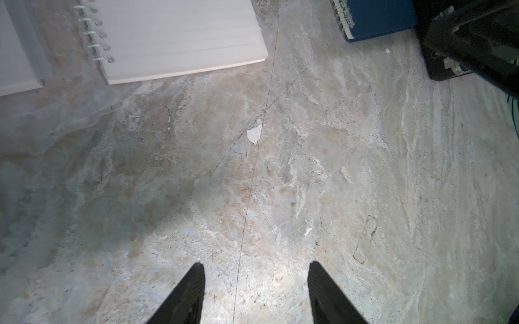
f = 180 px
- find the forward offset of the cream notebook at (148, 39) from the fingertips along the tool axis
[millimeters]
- 128 mm
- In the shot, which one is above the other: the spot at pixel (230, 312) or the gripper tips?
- The gripper tips
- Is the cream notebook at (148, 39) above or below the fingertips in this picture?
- Above
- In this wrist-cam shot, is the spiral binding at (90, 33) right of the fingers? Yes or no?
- No
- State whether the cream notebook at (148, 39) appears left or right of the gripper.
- Left
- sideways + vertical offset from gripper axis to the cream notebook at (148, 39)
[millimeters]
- Left by 95 mm, up by 108 mm
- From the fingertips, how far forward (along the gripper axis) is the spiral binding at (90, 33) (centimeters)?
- 11.8 cm
